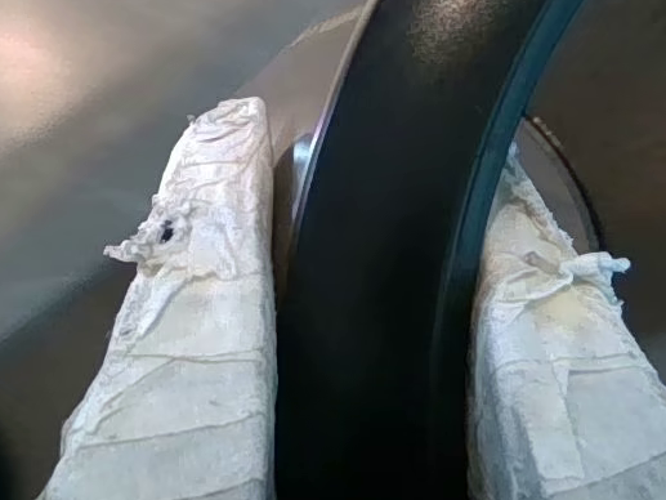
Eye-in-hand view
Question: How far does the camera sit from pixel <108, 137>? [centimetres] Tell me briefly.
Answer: Looks like 84.3 cm.

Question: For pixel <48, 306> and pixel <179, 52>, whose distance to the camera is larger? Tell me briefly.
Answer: Pixel <179, 52>, I'd say.

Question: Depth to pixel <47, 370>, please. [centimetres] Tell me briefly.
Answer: It's roughly 75.4 cm from the lens.

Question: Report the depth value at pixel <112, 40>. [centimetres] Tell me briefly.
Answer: Close to 88.4 cm.

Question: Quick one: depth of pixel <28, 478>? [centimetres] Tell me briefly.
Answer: The depth is 71.8 cm.

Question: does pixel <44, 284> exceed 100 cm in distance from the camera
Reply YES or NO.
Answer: NO.

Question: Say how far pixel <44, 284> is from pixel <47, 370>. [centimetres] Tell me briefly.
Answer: My estimate is 8.2 cm.

